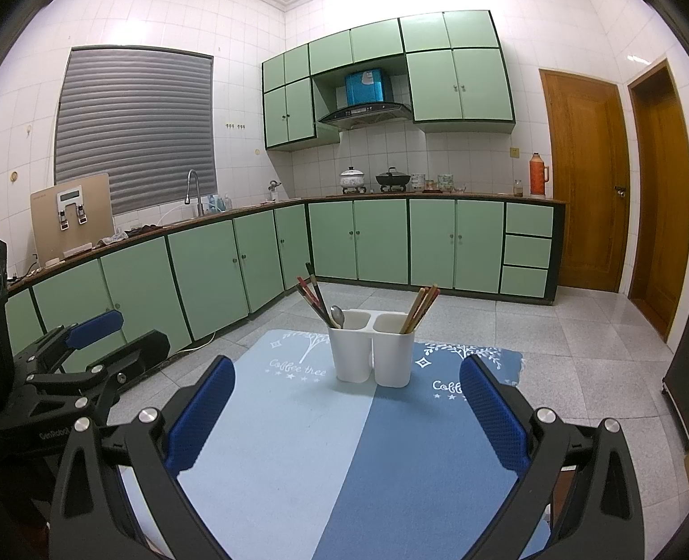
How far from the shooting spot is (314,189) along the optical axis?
114.64 inches

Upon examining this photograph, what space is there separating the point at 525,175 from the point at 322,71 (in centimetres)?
200.7

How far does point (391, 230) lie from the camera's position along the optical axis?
2.111 m

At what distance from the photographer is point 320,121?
2.151m

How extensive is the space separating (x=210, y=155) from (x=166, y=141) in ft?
1.494

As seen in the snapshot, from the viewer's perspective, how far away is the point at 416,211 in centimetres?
195.8

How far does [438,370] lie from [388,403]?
13.1 centimetres

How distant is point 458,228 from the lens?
184.4 cm

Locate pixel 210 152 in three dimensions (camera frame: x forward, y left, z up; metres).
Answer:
(1.991, 1.160, 1.100)

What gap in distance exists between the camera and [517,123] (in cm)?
172.7

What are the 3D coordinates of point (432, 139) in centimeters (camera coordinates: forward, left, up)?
(215.9, -79.1, 127.1)

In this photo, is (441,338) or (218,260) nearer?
(441,338)

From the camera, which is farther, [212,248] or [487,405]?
[212,248]

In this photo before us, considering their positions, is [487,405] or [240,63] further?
[240,63]

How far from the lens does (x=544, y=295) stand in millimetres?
1650

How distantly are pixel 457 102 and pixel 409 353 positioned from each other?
1.968 metres

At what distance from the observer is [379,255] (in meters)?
2.234
